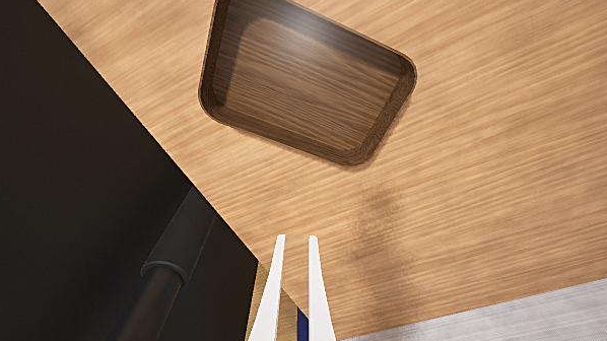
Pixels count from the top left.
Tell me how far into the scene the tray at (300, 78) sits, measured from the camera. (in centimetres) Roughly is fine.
32 centimetres from the camera.
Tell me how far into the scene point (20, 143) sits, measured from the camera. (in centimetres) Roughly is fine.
46 centimetres from the camera.
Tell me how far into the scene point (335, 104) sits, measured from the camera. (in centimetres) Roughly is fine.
34 centimetres from the camera.
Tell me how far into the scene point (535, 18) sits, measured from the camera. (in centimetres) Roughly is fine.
30 centimetres from the camera.
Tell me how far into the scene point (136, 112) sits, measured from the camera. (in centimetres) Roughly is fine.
35 centimetres from the camera.
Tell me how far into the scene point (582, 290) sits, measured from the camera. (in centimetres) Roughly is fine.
53 centimetres from the camera.
